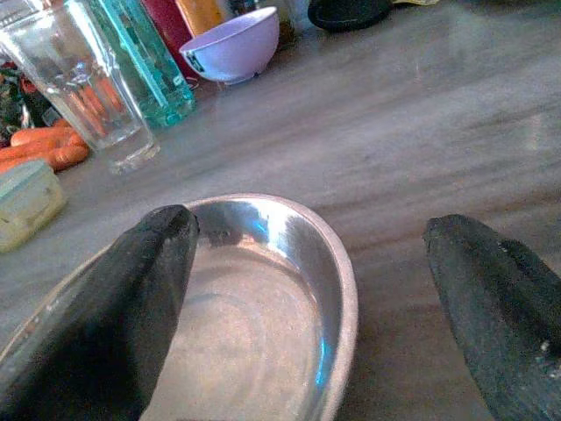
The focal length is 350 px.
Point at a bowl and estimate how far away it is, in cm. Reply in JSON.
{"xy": [234, 52], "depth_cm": 40.7}
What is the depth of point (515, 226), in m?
0.131
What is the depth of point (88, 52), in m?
0.315
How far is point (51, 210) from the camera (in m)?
0.338
